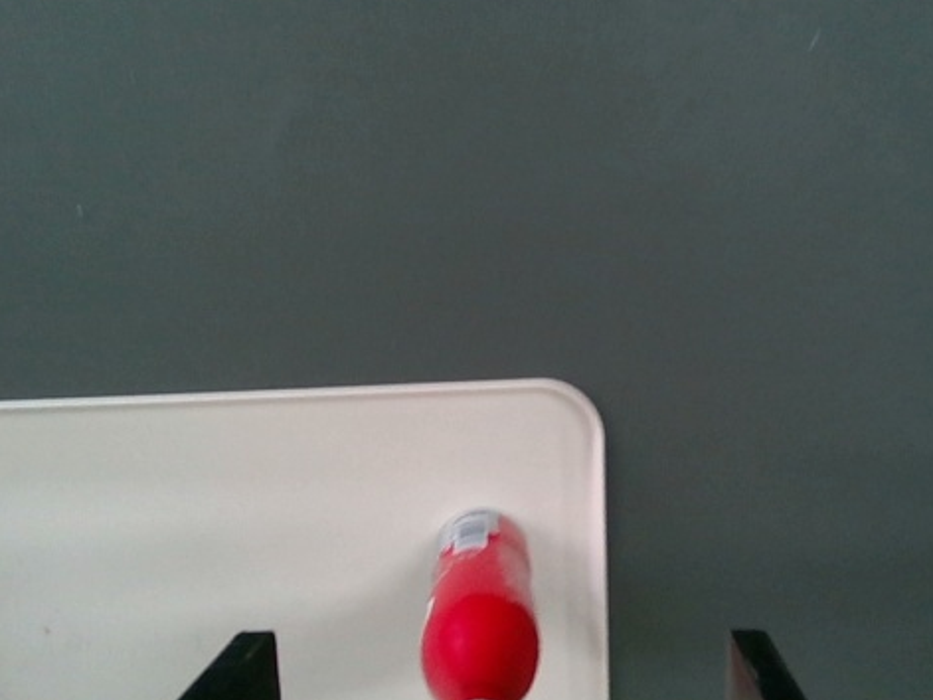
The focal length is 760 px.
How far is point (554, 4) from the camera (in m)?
0.37
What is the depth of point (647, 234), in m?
0.40
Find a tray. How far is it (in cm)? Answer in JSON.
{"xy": [91, 540], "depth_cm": 39.5}
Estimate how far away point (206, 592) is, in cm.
40.5
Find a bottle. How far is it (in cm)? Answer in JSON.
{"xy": [479, 649], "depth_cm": 26.7}
